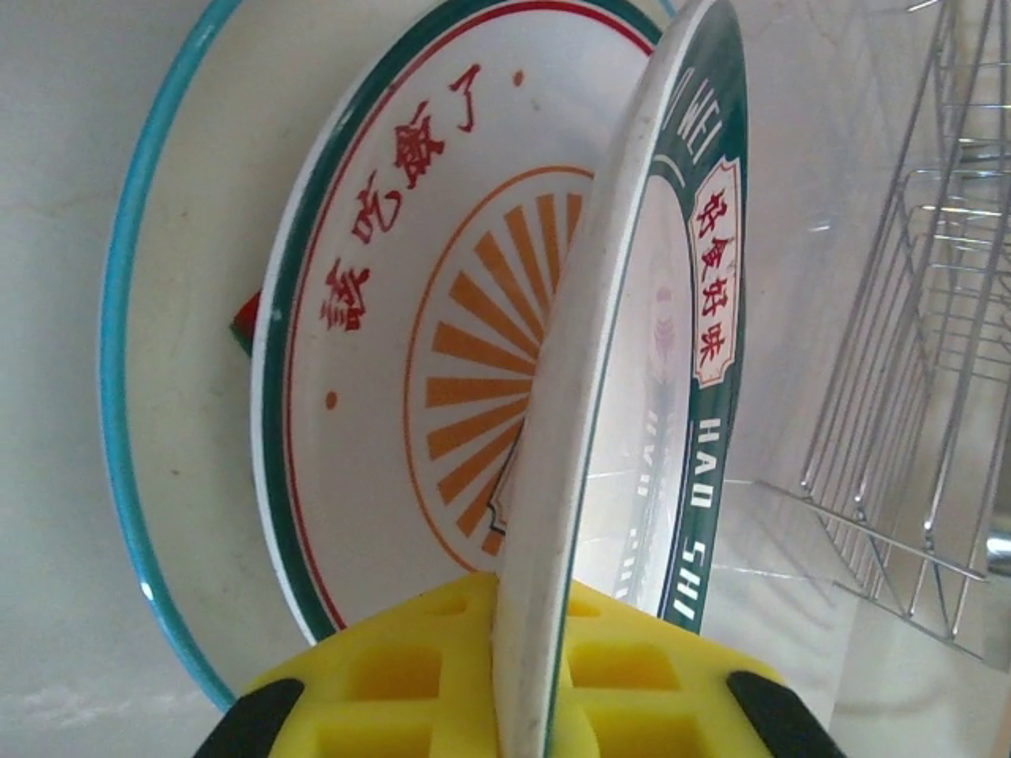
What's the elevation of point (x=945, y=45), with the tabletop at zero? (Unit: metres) approximately 0.026 m
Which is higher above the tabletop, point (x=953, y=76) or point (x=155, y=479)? point (x=953, y=76)
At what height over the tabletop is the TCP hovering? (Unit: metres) approximately 0.058 m
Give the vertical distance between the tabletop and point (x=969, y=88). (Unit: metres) approximately 0.044 m
